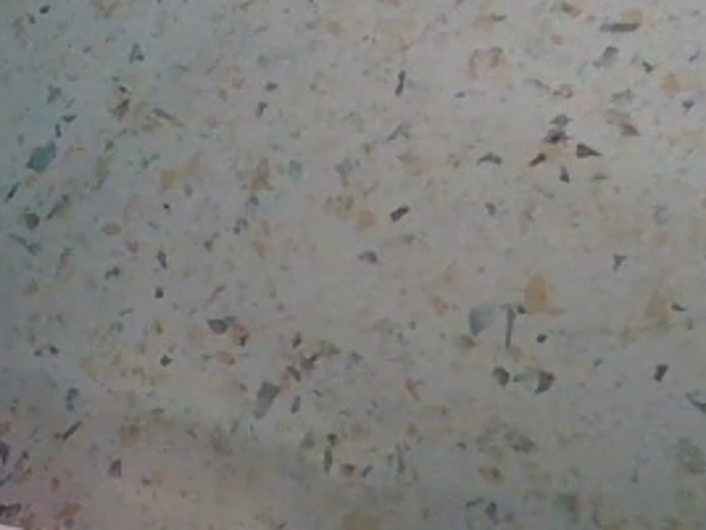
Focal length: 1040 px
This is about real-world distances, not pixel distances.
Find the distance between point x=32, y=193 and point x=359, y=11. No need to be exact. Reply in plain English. 0.05 m
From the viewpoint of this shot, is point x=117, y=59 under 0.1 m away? no
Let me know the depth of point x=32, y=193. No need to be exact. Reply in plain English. It's about 0.15 m away.
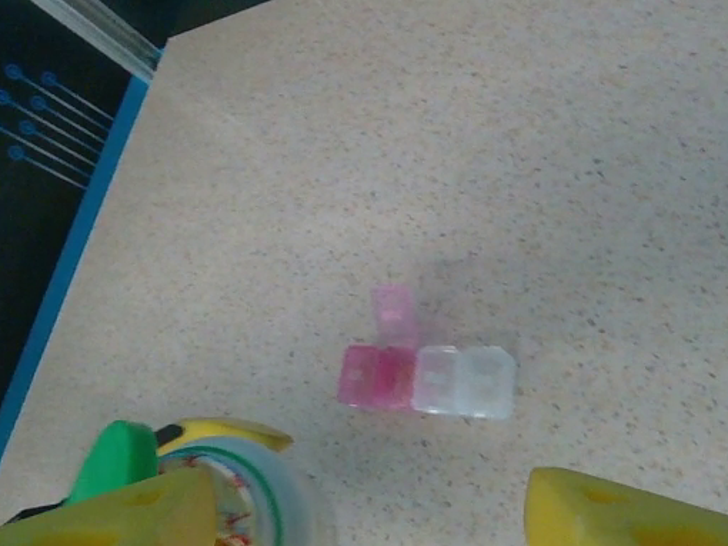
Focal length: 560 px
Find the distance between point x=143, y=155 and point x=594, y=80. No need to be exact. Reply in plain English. 0.54 m
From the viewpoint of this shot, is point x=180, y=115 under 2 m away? yes
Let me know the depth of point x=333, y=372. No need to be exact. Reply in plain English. It's about 0.41 m away.
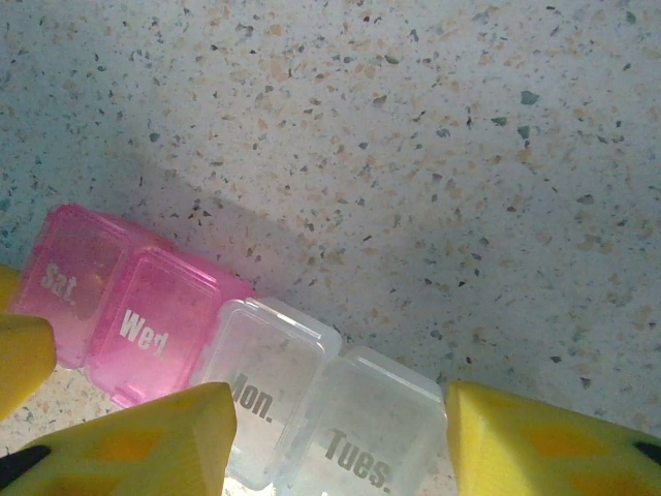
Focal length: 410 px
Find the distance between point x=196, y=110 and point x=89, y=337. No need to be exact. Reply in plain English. 0.07 m
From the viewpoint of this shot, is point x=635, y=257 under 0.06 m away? no
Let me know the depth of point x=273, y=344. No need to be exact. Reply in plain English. It's about 0.09 m away.
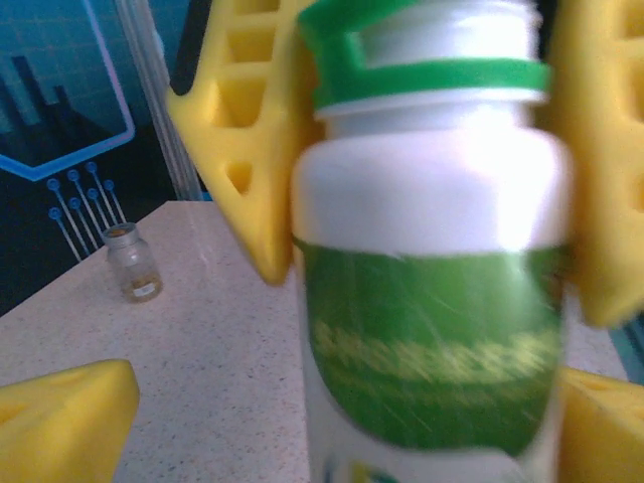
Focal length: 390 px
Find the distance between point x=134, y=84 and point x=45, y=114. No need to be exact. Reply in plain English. 0.19 m
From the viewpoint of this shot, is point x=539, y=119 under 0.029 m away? no
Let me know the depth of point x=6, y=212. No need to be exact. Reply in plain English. It's about 0.52 m away.
